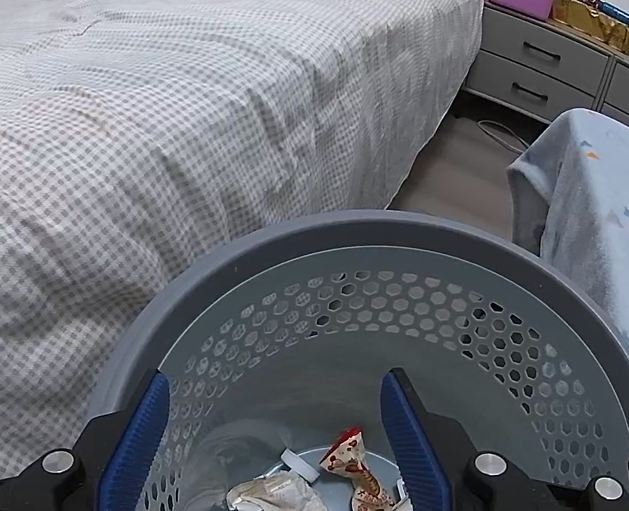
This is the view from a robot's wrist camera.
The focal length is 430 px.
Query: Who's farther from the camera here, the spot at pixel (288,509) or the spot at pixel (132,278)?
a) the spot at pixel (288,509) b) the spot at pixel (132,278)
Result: a
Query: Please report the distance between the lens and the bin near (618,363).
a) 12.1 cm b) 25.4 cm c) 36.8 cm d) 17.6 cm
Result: d
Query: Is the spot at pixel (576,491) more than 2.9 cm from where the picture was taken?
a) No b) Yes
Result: b
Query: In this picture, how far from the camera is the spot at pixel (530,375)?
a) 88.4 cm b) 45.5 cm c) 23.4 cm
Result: c
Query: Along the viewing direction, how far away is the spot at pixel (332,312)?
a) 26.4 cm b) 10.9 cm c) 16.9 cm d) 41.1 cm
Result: a
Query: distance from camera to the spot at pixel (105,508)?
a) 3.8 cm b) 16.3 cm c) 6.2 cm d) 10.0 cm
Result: c
